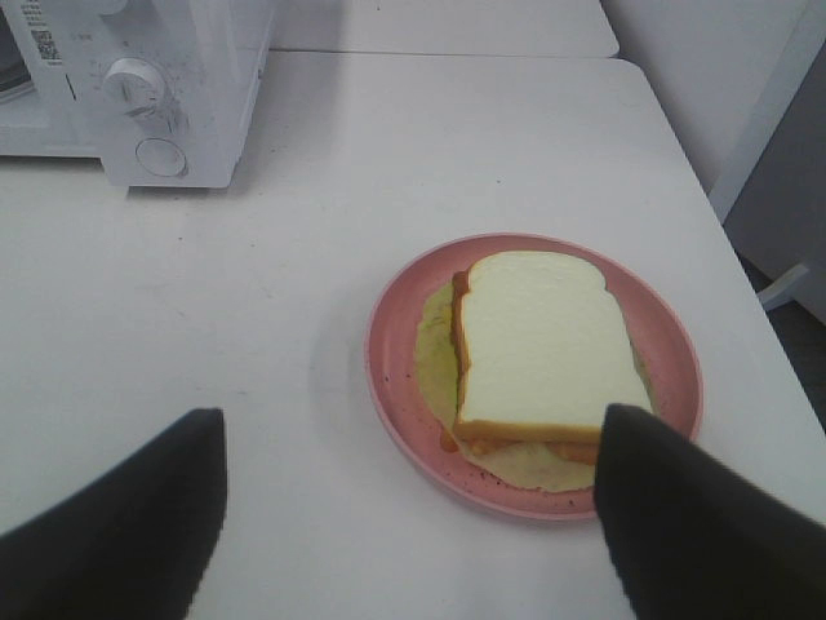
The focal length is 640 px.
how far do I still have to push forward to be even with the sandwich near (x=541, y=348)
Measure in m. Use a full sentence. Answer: The forward offset of the sandwich near (x=541, y=348) from the gripper's fingertips along the gripper's axis is 0.237 m.
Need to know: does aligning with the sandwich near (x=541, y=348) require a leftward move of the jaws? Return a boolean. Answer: false
